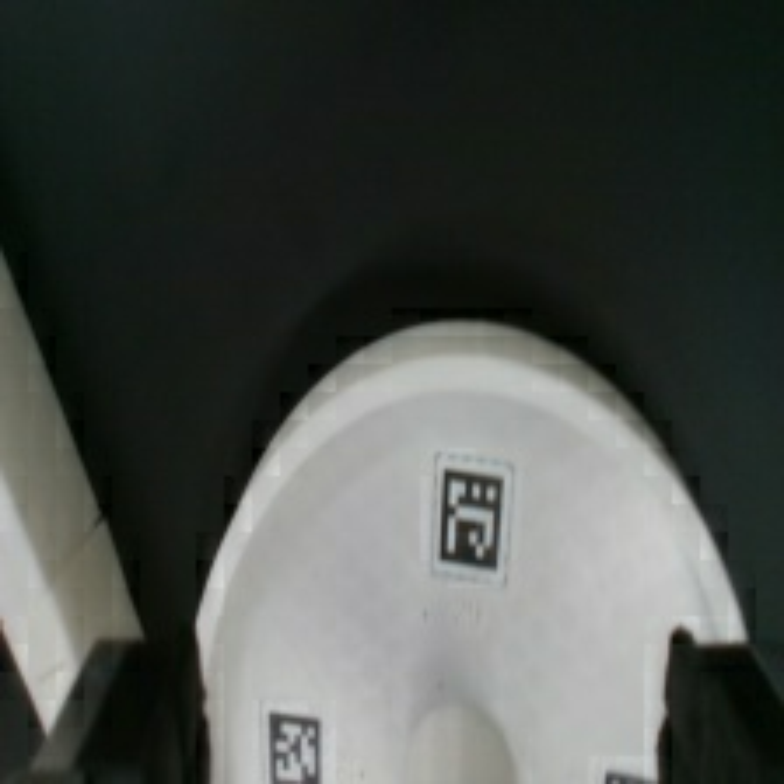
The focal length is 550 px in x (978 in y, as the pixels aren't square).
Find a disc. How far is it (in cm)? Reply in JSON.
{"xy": [463, 544], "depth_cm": 18.8}
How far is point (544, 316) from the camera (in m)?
0.17
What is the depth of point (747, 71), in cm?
15.4
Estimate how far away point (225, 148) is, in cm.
17.5
